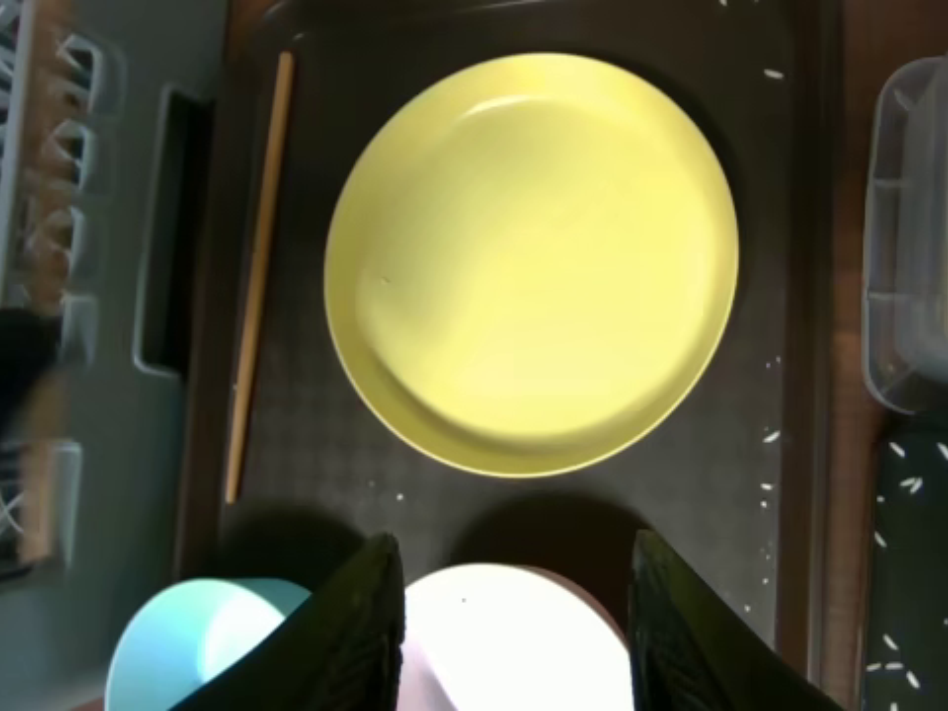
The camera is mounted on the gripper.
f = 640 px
- If you faced the camera, which of your ears, left or right, would be nearer to the black tray at (330, 467)?
- Right
- Where, right or left, would the black tray at (330, 467) be in a top-bottom flipped copy of the picture?
- Left
